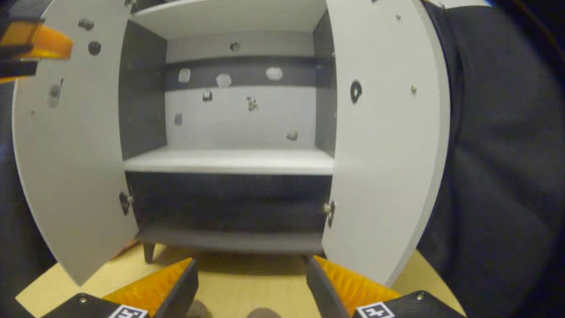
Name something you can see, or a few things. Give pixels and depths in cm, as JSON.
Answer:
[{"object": "floor", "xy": [236, 292], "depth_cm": 39.6}, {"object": "cabinet", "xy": [230, 162], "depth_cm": 44.9}]

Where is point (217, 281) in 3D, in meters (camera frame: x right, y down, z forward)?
(-0.149, 0.339, 0.425)

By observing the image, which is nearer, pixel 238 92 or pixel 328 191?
pixel 328 191

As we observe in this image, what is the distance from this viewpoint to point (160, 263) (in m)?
0.46

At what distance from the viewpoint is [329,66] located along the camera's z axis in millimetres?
476

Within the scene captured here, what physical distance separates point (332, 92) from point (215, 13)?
1.277ft

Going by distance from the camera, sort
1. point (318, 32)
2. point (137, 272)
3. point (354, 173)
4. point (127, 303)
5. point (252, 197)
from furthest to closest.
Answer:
point (252, 197), point (318, 32), point (137, 272), point (354, 173), point (127, 303)

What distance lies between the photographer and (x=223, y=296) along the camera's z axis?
37.7cm

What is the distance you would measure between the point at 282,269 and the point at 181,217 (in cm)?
31.8

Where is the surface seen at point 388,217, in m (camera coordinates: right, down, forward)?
(0.129, 0.075, 0.227)

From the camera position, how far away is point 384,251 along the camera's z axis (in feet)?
0.73

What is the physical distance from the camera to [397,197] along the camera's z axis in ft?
0.71

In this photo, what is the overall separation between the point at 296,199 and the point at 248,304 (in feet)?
1.31

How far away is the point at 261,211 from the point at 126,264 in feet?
1.45

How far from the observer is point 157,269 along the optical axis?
429 millimetres

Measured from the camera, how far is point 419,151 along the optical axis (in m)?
0.18

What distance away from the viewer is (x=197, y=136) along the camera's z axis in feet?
2.14

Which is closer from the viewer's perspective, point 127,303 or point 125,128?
point 127,303
